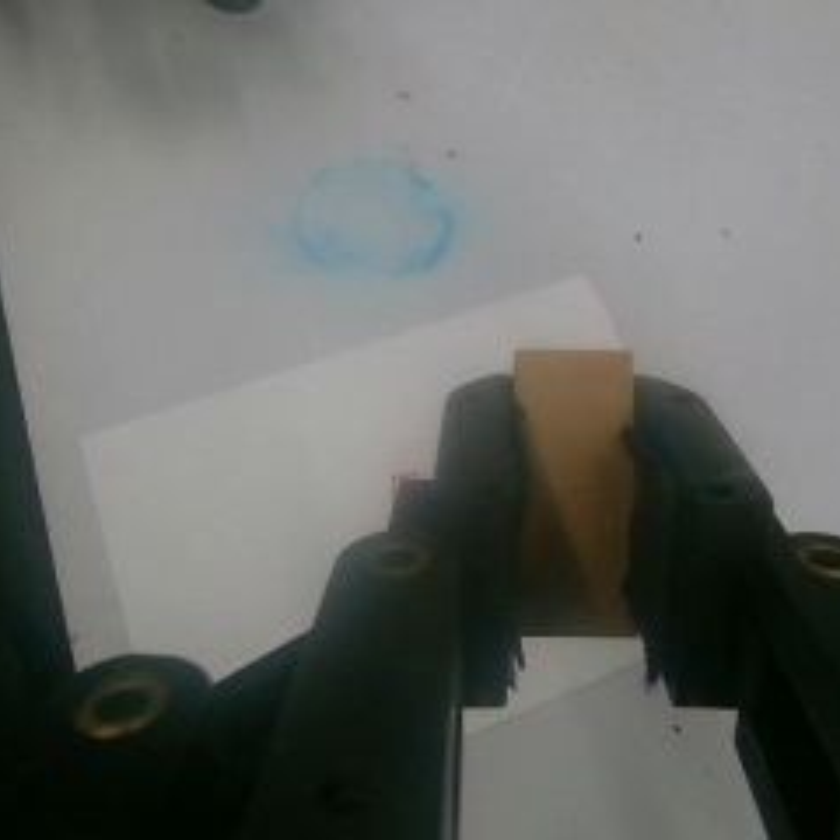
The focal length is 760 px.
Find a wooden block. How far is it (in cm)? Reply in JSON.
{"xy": [572, 383], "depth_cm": 9.9}
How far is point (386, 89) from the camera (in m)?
0.26
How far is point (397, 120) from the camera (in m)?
0.25
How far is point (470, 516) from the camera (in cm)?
7.8
